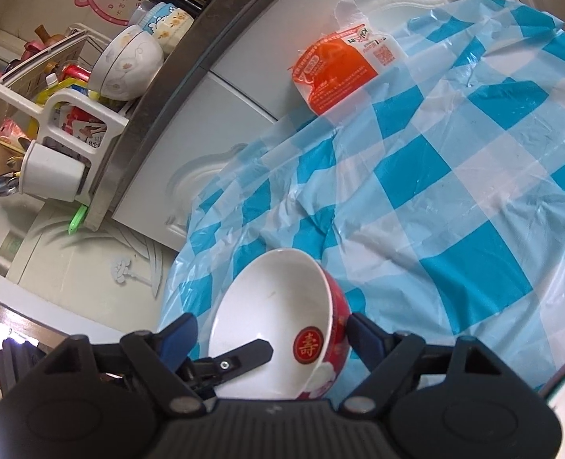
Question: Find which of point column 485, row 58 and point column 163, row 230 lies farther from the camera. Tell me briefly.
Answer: Looks like point column 163, row 230.

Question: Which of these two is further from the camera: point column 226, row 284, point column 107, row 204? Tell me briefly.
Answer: It's point column 107, row 204.

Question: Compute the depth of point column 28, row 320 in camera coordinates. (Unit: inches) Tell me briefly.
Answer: That's 15.4 inches.

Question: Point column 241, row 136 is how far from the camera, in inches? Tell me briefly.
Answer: 17.3 inches from the camera.

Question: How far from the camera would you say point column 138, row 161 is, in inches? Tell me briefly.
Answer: 18.0 inches or so.

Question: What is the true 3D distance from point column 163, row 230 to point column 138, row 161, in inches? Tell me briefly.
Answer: About 7.4 inches apart.

